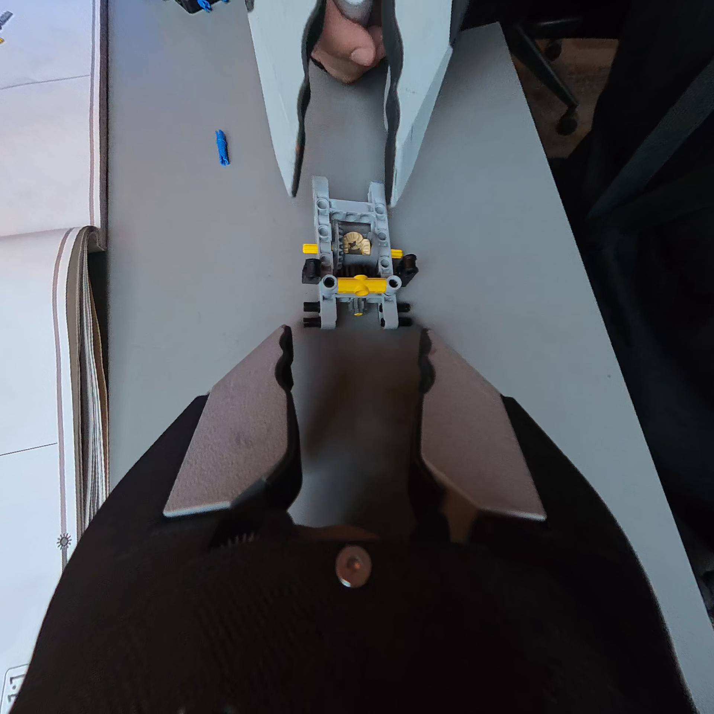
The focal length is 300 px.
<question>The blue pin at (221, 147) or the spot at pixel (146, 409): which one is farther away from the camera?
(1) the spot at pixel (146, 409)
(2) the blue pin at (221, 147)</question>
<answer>(2)</answer>
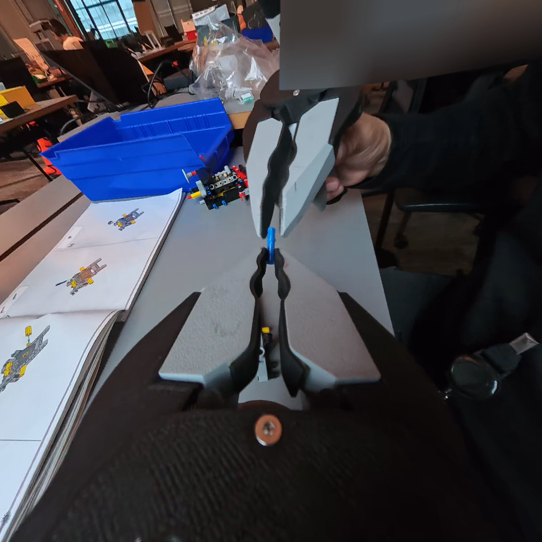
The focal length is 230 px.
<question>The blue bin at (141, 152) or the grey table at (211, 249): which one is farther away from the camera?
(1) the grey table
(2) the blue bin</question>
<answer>(2)</answer>
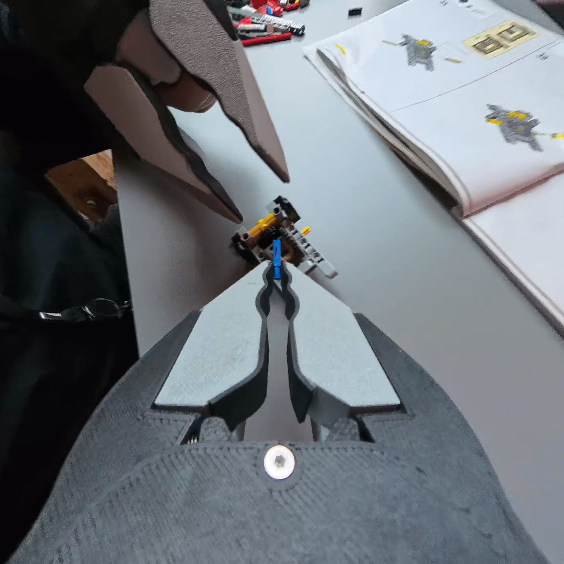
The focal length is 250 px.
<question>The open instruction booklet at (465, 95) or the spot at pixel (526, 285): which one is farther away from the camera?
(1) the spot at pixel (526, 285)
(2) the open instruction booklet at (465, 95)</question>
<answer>(2)</answer>
